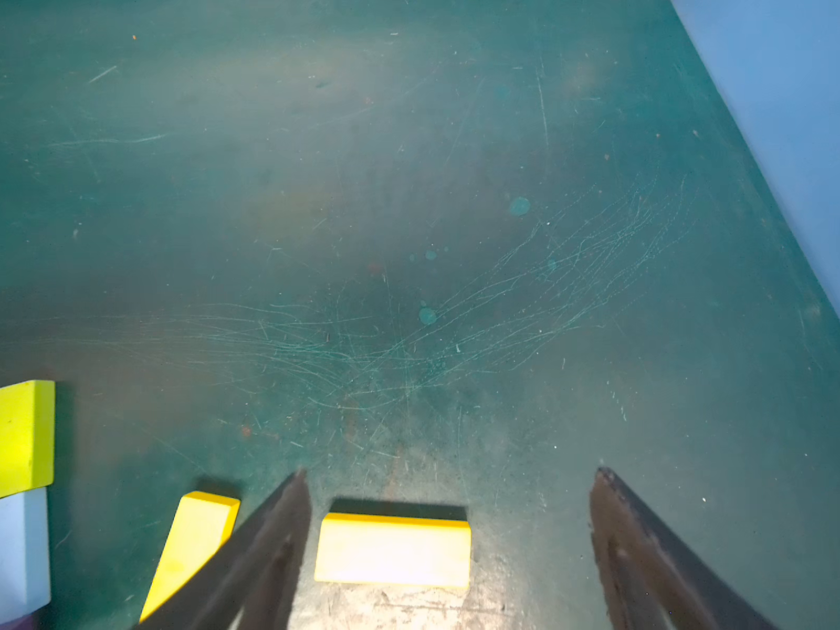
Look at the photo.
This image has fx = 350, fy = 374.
Q: Should the end effector go left or right so it's aligned with the light-blue block at column 20, row 583?
A: left
Q: In this picture, how far from the camera is the inner orange-yellow block at column 206, row 513? No need to be exact.
A: ~21 centimetres
Q: To aim at the inner orange-yellow block at column 206, row 513, where should the TCP go, across and up or down? No need to be exact.
A: left 14 centimetres / down 12 centimetres
Q: By how much should the gripper move forward to bring its tips level with the light-blue block at column 20, row 583? No need to be exact.
A: ~5 centimetres
Q: How far vertically does the light-blue block at column 20, row 583 sit from the gripper's forward line, in the gripper's own frame? No need to be exact.
A: down 13 centimetres
